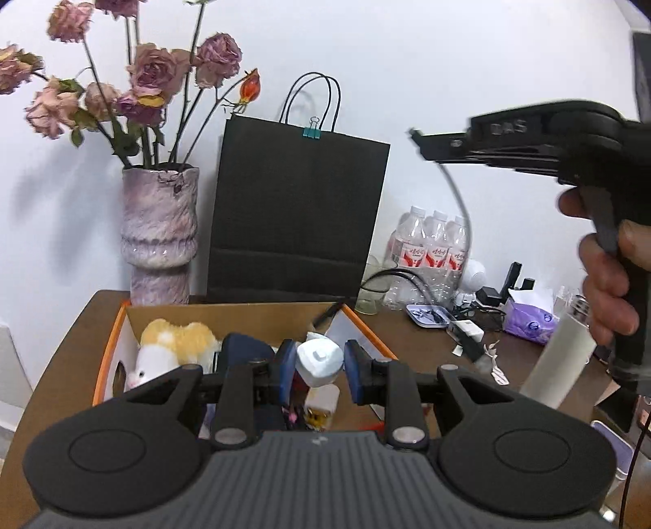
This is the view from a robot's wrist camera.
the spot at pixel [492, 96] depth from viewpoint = 54.9 cm
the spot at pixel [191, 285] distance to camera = 53.7 cm
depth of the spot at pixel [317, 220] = 46.1 cm
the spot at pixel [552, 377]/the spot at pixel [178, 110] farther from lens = The spot at pixel [178, 110]
